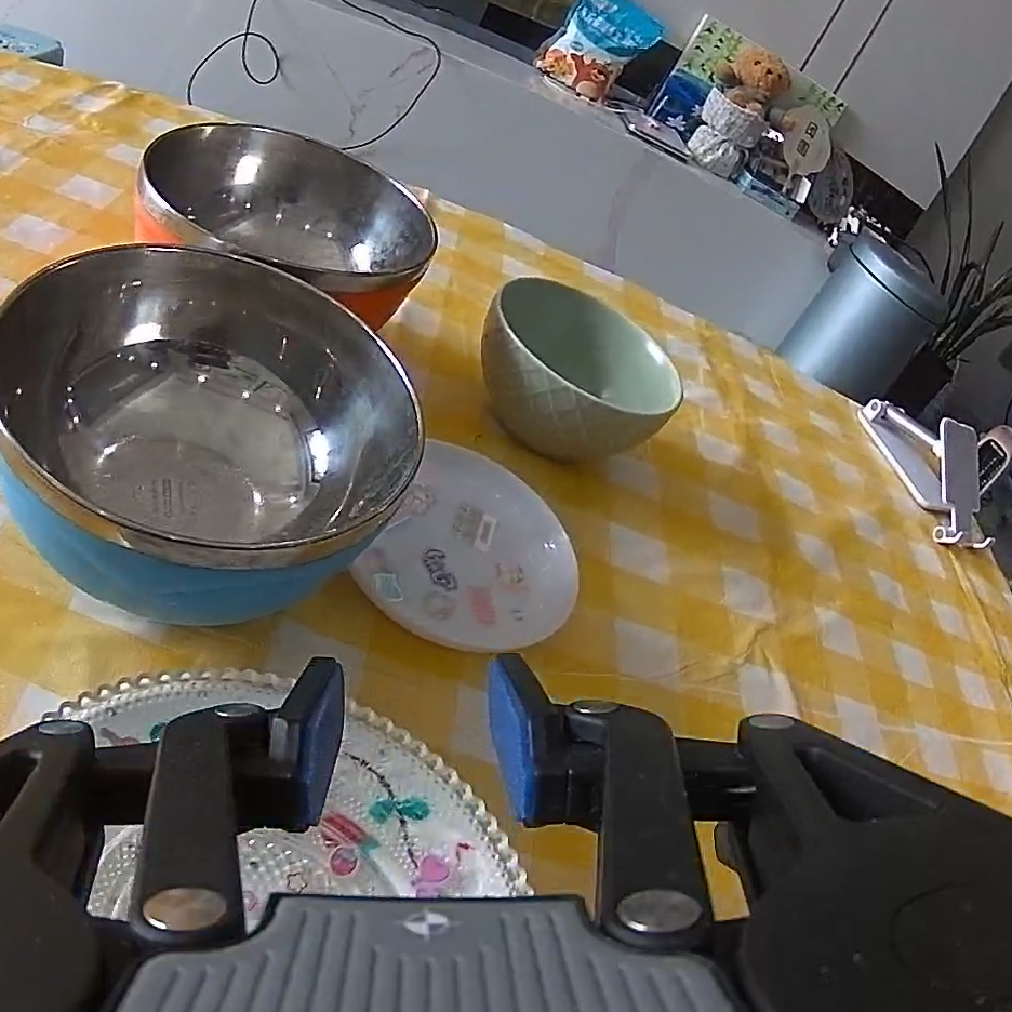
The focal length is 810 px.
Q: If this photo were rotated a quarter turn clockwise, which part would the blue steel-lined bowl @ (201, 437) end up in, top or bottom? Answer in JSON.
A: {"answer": "top"}
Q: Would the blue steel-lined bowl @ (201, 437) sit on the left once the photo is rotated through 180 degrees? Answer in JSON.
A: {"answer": "no"}
